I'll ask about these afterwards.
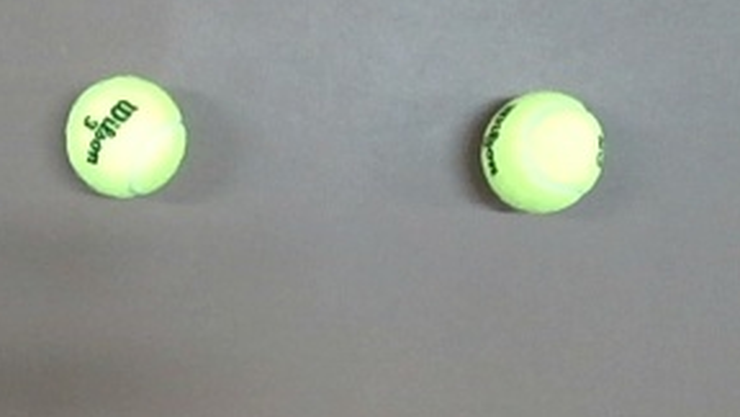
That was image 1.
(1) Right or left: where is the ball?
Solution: left
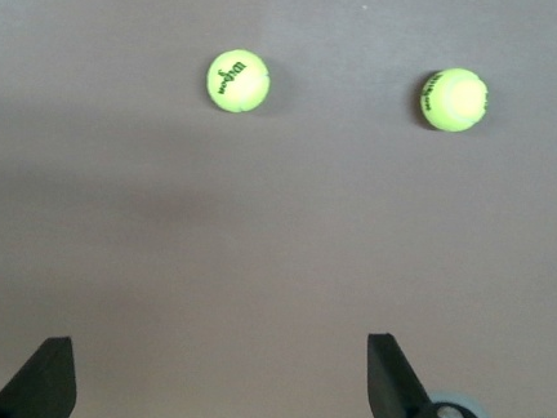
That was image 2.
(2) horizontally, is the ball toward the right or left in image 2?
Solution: right
